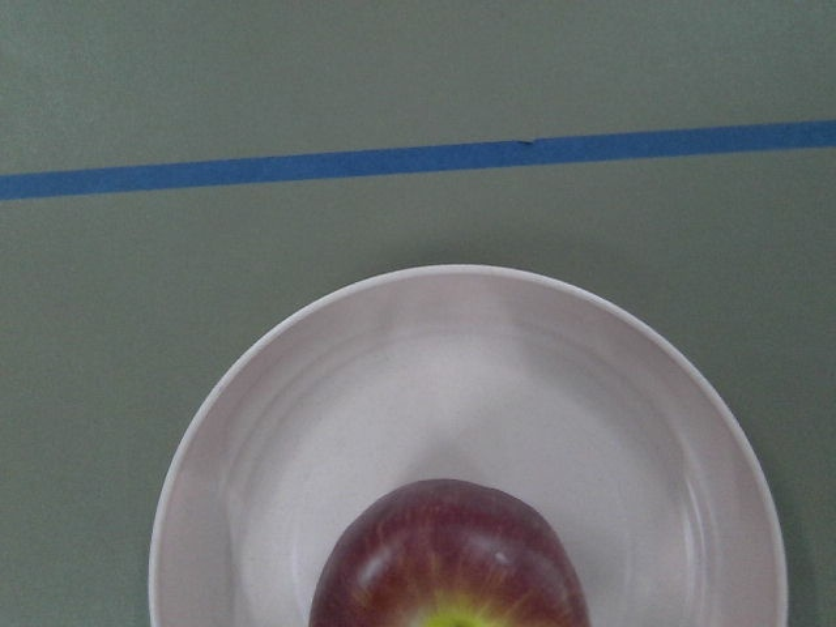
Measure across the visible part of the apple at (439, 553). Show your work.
True size ~ 6.5 cm
Edge pixels: (332, 553), (564, 553)
Size in pixels = 564 - 332 = 232 px
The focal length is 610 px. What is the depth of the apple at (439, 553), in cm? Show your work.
Depth = focal length * true size / size in pixels = 610 * 6.5 / 232 = 17.1 cm
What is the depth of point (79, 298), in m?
0.234
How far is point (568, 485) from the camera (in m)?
0.210
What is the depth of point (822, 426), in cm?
21.2
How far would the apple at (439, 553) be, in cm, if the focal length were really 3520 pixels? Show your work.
Depth = focal length * true size / size in pixels = 3520 * 6.5 / 232 = 98.6 cm
